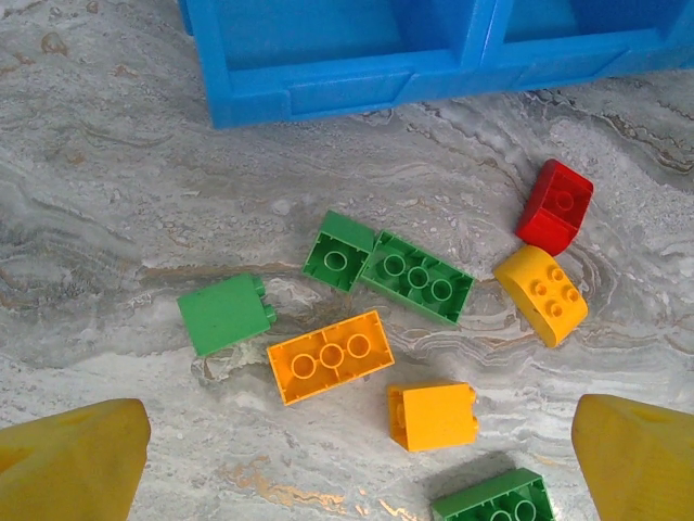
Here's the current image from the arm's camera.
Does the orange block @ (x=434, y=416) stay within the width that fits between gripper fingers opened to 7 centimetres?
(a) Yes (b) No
(a) Yes
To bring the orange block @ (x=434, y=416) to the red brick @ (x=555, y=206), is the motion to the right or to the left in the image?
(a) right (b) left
(a) right
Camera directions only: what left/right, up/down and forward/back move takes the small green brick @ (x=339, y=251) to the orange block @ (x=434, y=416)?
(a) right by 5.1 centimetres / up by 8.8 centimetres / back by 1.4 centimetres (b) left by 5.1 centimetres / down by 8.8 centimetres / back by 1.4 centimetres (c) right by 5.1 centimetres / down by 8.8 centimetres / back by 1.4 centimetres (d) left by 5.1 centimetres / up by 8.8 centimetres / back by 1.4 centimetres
(c) right by 5.1 centimetres / down by 8.8 centimetres / back by 1.4 centimetres
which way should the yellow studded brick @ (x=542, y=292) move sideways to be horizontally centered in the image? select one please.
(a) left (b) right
(a) left
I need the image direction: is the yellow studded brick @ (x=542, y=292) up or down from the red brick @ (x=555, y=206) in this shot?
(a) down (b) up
(a) down
